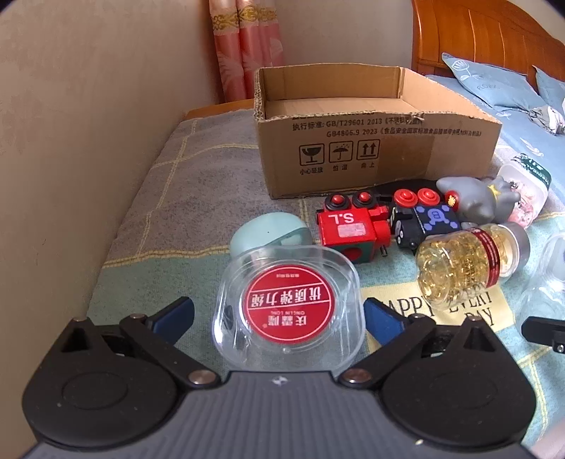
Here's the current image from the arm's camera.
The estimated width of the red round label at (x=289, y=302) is 4.4 cm.
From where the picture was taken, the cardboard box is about 18.5 cm away.
